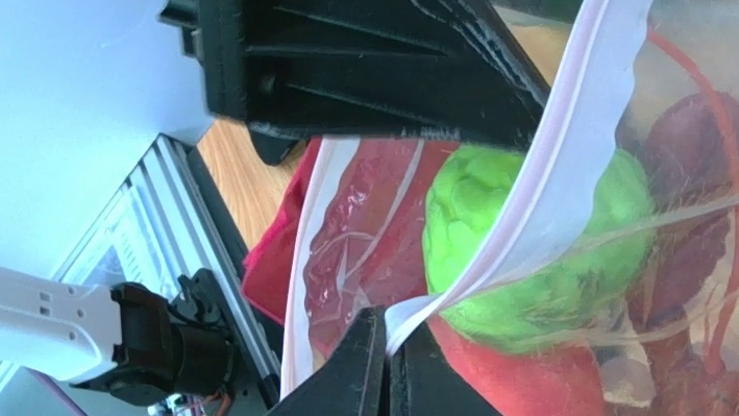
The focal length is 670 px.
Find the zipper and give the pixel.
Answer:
(582, 140)

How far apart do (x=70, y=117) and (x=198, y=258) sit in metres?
0.223

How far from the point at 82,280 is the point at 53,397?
0.146 metres

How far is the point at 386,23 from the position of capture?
0.510 feet

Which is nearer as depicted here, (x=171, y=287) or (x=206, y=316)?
(x=206, y=316)

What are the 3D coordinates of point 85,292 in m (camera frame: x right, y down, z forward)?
(-0.213, 0.064, 0.507)

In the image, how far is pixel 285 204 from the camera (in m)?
0.561

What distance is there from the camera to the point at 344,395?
0.093 meters

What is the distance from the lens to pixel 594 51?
0.415ft

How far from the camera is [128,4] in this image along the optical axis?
69.5 cm

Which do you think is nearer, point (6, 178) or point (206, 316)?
point (206, 316)

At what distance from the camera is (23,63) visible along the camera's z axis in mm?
693

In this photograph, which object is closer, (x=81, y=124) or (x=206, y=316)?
(x=206, y=316)

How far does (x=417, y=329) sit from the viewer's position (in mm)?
125

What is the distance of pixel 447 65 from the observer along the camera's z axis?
159mm

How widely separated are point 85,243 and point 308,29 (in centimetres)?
79.6

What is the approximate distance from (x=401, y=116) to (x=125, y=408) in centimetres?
65.0

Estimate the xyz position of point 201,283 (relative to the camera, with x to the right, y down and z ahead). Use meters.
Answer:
(-0.168, 0.076, 0.676)
